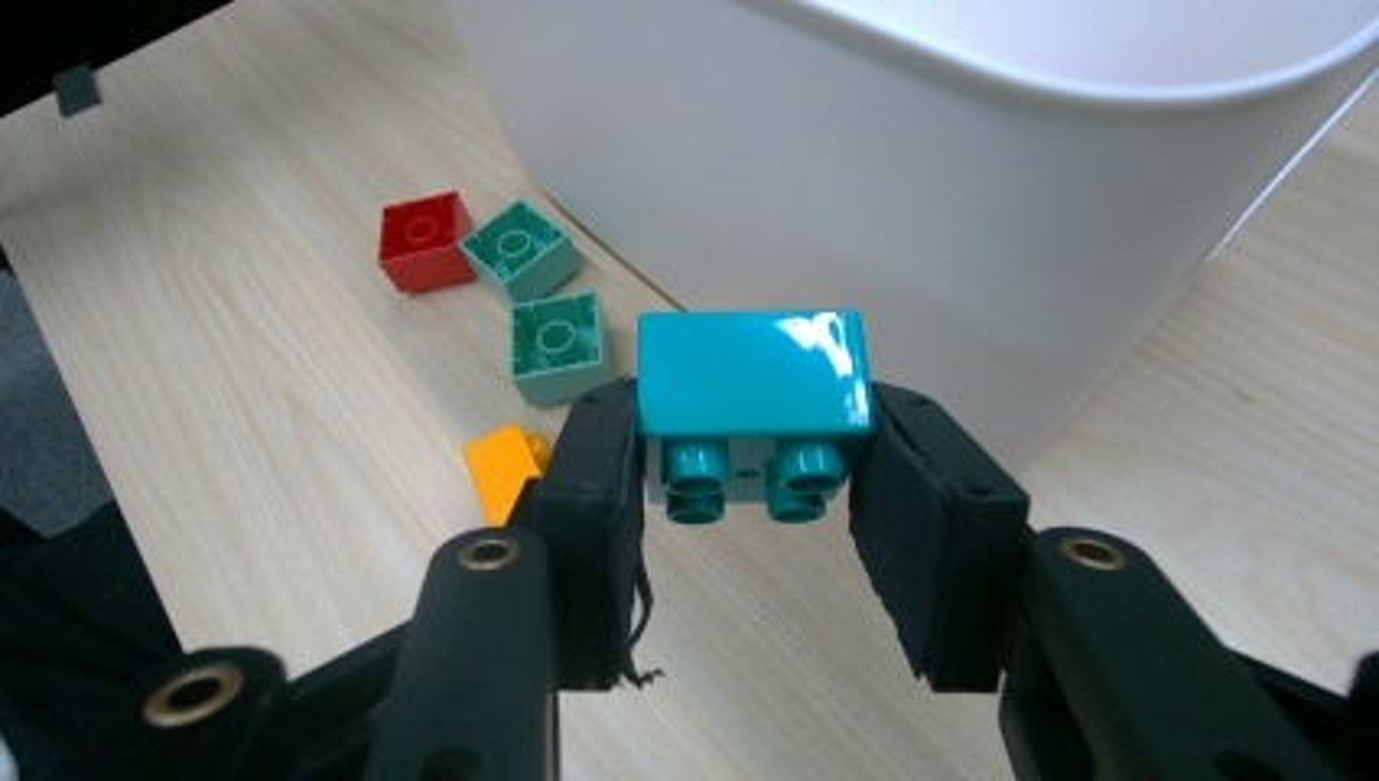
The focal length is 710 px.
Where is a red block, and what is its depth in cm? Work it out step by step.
Pixel: (427, 222)
Endpoints: (417, 198), (435, 288)
Apparent size = sqrt((435 - 417)^2 + (288 - 198)^2) = 92 px
Physical size ≈ 3.9 cm
Distance from the camera = focal length * physical size / apparent size = 710 * 3.9 / 92 = 30.1 cm
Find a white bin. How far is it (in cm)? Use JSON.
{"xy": [974, 170], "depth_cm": 10.9}
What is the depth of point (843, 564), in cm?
21.1
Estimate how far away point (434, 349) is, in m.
0.272
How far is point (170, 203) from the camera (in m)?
0.339
